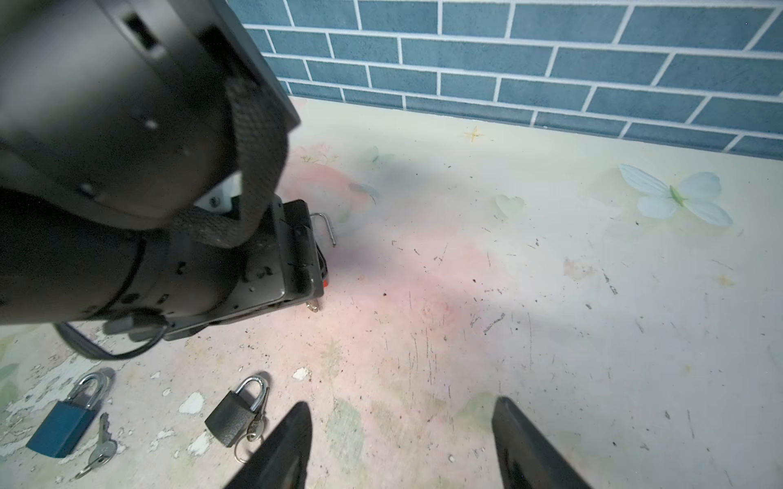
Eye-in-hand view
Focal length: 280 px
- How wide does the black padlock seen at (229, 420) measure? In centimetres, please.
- 3.2 cm
